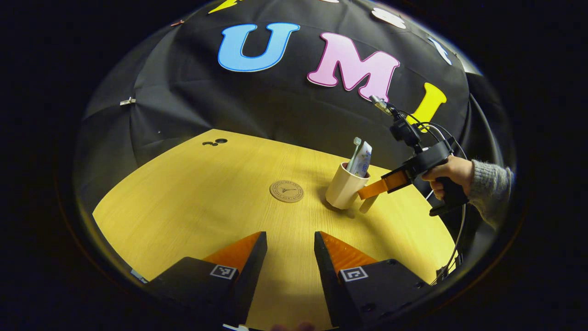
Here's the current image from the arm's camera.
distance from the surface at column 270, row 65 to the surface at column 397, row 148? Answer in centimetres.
71.8 centimetres

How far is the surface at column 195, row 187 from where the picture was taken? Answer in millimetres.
293 millimetres

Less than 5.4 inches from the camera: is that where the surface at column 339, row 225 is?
nope

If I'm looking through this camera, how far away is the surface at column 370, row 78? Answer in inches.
16.2 inches

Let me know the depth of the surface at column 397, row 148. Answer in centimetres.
60.5 centimetres

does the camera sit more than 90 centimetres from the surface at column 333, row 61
nope

